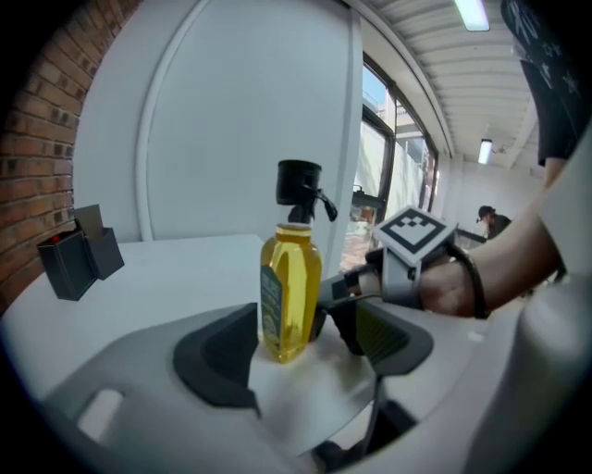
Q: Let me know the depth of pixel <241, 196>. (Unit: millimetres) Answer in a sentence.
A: Pixel <241, 196> has a depth from the camera of 497 millimetres.
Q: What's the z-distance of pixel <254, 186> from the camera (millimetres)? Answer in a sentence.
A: The distance from the camera to pixel <254, 186> comes out to 509 millimetres.
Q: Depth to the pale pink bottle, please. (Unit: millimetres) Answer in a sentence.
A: This image doesn't seem to have a pale pink bottle in it.
